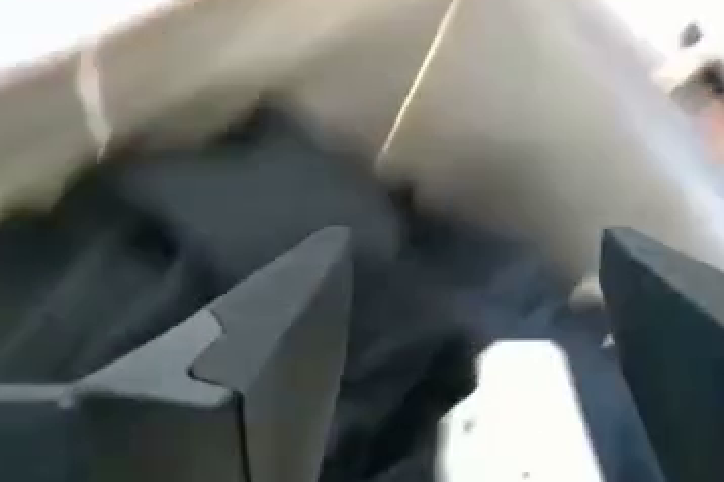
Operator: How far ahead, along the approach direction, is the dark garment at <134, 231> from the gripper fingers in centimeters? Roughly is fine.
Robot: 7
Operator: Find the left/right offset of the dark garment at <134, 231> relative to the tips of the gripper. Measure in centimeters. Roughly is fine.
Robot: left 10
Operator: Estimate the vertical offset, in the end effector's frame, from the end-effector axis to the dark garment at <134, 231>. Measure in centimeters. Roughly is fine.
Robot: down 3
